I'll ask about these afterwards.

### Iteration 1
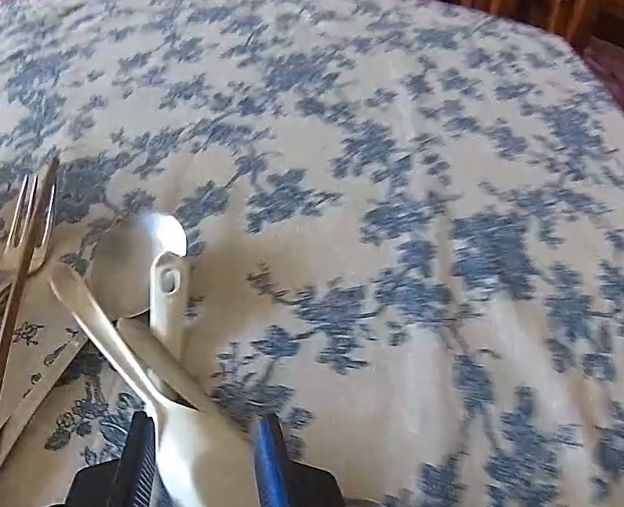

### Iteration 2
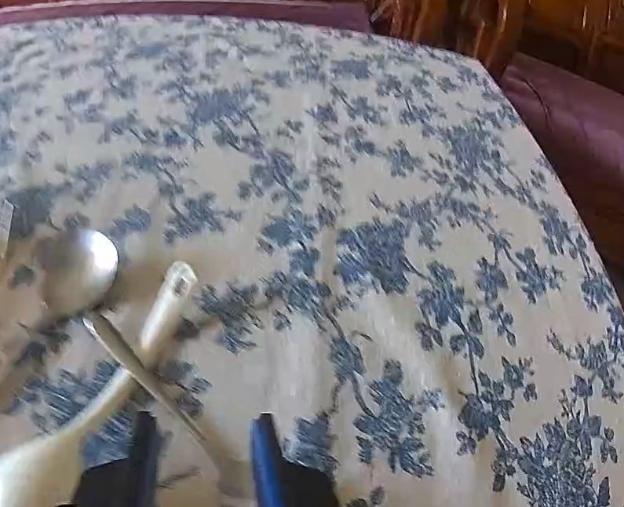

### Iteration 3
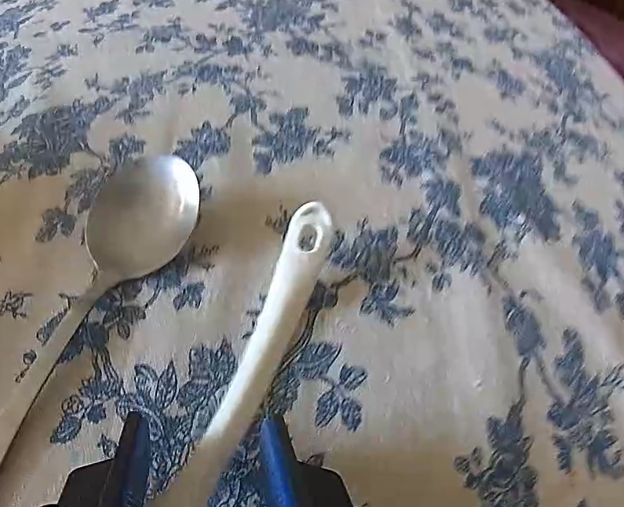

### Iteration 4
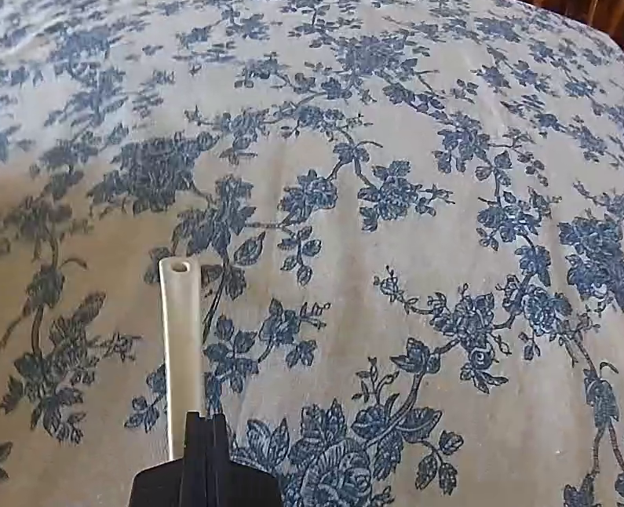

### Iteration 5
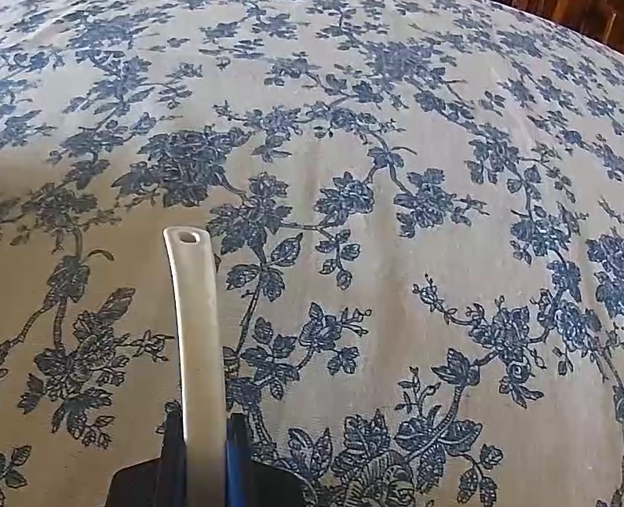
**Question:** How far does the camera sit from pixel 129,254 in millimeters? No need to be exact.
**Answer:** 180 mm.

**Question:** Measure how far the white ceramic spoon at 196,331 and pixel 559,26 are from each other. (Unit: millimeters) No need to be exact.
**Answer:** 630 mm.

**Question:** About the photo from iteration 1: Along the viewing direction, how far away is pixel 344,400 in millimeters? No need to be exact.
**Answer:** 174 mm.

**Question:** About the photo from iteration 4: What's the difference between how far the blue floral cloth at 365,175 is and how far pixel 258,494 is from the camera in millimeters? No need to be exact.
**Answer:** 149 mm.

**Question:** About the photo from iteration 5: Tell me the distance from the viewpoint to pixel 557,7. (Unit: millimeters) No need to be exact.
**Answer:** 590 mm.

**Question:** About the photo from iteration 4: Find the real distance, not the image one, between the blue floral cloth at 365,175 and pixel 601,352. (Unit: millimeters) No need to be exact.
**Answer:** 138 mm.

